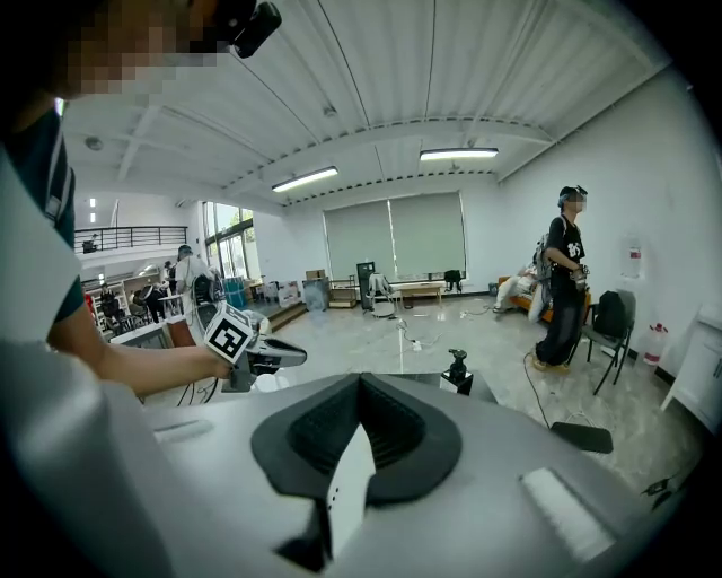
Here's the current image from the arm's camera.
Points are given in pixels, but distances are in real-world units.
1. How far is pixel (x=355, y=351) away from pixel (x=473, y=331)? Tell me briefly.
Looks like 1.85 metres.
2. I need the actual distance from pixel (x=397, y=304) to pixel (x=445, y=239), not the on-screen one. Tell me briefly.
Around 2.14 metres.
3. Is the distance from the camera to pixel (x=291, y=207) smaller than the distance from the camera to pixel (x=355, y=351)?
No
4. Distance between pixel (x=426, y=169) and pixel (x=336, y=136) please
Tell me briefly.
Close to 2.38 metres.
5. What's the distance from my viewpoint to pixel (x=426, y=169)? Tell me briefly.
Roughly 3.37 metres.
